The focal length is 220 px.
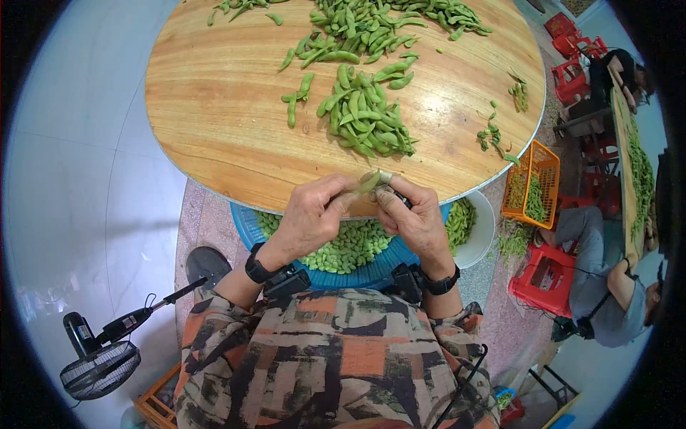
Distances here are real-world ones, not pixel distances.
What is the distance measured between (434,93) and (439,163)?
124mm

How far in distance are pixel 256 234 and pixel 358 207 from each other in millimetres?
208

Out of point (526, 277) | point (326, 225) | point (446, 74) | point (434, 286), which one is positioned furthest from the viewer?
point (526, 277)

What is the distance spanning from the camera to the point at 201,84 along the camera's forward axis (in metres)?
0.336

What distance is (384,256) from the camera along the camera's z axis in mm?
437

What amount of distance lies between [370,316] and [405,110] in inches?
12.61

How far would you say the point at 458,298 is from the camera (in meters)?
0.315

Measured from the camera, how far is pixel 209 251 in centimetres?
116.8

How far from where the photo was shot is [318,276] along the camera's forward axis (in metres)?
0.409

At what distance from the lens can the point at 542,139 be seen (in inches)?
39.64

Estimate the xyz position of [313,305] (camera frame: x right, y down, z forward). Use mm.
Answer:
(-38, 146, 295)

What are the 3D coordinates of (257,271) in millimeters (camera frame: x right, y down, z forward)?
(-111, 89, 272)

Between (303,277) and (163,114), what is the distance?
46.7cm

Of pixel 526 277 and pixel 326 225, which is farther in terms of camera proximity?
pixel 526 277

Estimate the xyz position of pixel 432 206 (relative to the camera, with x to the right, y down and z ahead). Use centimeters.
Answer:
(11.0, 0.1, 24.3)

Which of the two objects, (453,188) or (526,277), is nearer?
(453,188)

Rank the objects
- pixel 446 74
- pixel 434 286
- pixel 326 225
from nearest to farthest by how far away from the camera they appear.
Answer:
pixel 326 225 < pixel 434 286 < pixel 446 74

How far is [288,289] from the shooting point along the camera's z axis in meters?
0.300

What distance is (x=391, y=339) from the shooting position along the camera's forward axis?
23.9cm

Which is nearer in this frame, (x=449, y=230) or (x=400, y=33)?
(x=400, y=33)

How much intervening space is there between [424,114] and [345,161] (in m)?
0.155

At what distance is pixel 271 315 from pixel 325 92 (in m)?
0.353

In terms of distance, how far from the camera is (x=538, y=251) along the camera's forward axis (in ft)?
2.985
